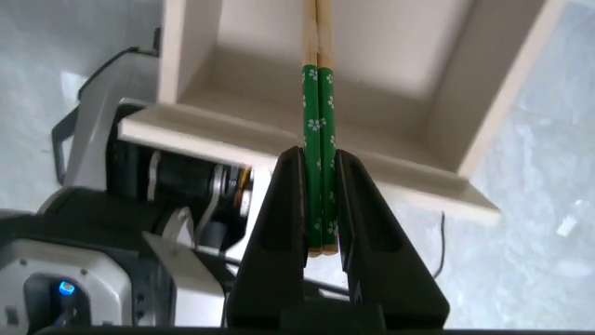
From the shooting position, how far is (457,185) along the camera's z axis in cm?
31.6

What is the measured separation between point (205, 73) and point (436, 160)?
301 mm

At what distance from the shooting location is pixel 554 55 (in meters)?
0.68

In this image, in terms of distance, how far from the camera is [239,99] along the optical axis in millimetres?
403

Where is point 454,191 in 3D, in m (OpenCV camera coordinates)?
(0.161, 0.027, 0.309)

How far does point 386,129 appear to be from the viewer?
43.3cm

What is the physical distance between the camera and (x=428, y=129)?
0.41 m

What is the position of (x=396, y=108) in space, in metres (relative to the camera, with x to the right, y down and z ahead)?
(0.139, -0.079, 0.420)

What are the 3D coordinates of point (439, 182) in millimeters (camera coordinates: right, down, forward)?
(147, 18, 313)

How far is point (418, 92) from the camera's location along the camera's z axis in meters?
0.41

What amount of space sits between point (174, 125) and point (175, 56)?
6.3 centimetres

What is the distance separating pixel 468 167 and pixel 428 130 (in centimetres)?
10.2

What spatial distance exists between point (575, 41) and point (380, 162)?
69.1 cm

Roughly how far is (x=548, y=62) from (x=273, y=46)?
676 millimetres

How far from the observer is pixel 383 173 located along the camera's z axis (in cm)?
30.3

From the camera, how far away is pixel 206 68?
14.90 inches

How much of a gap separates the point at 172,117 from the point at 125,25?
1.884 ft

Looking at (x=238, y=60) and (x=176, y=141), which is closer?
(x=176, y=141)

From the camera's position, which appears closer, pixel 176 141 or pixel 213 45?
pixel 176 141

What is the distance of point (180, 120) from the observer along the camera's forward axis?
29.5cm
